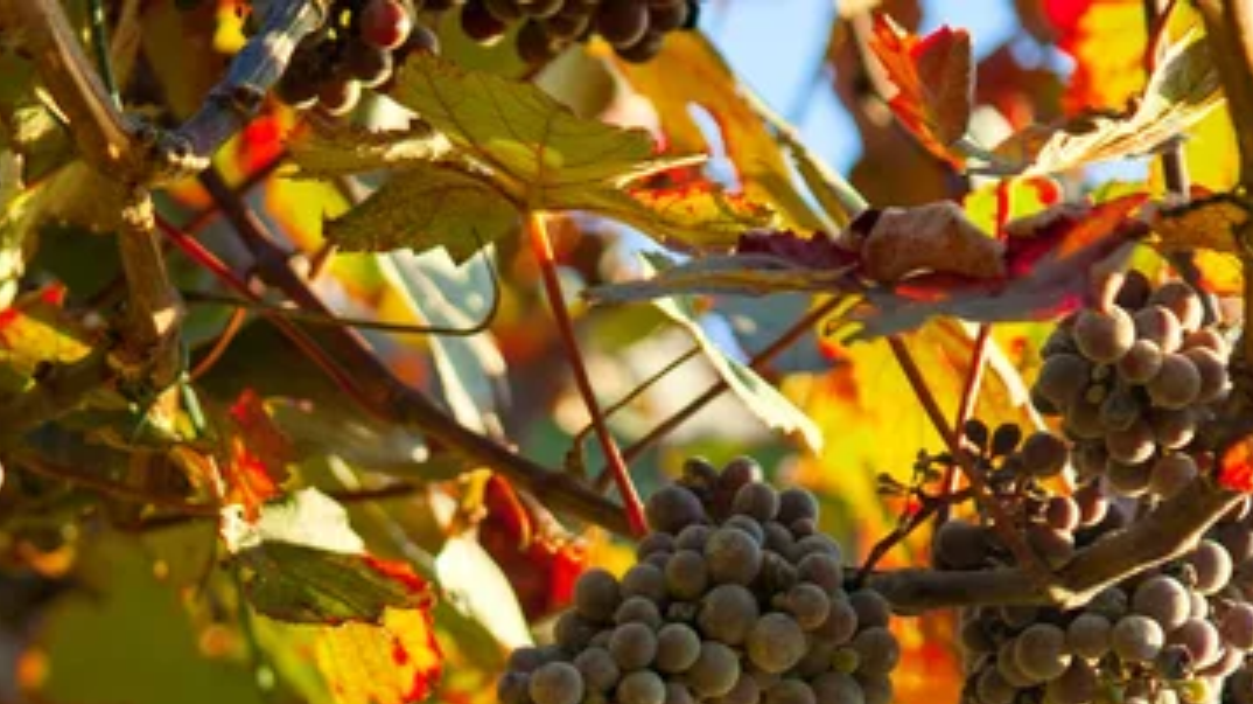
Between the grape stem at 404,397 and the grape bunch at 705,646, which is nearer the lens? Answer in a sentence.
Between the grape bunch at 705,646 and the grape stem at 404,397, the one closer to the camera is the grape bunch.
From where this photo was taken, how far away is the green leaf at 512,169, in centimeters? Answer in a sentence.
The camera is separated from the green leaf at 512,169 by 87.0 cm.
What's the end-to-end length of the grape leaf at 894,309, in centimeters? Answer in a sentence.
The real-world length of the grape leaf at 894,309 comes to approximately 11.3 cm.
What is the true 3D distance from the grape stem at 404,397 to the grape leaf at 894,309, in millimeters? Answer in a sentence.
The Euclidean distance from the grape stem at 404,397 to the grape leaf at 894,309 measures 230 mm.
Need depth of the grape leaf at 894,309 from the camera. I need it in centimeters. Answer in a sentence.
The estimated depth of the grape leaf at 894,309 from the camera is 78.0 cm.
